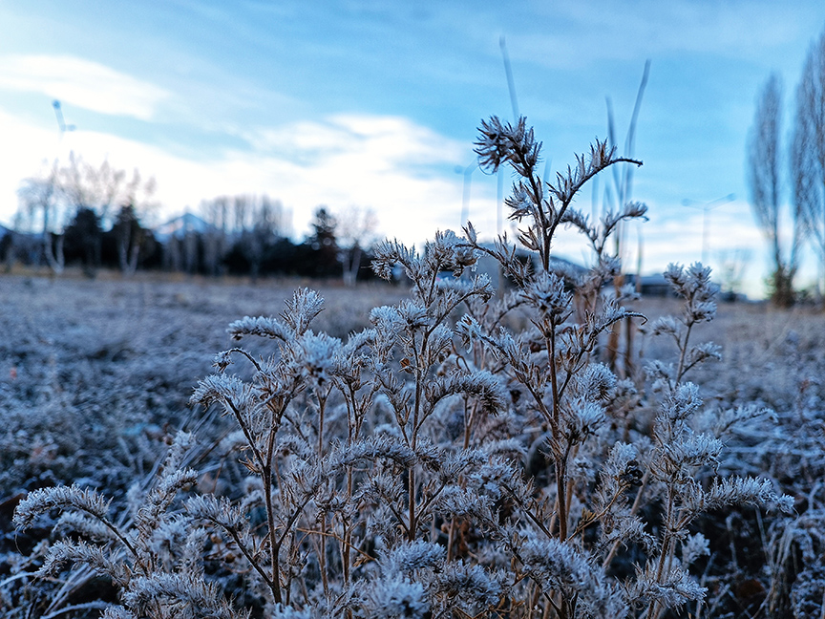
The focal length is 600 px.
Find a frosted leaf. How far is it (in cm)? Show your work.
Position in the image: (58, 501)
Endpoints: (14, 509), (109, 501)
Size in the image = √((109 - 14)² + (509 - 501)²) = 95 px
Real size ≈ 5.0 cm
Distance from the camera = focal length × real size / size in the image = 600 × 5.0 / 95 = 31.6 cm
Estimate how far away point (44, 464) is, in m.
0.39
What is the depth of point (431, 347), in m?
0.32
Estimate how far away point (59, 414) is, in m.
0.41
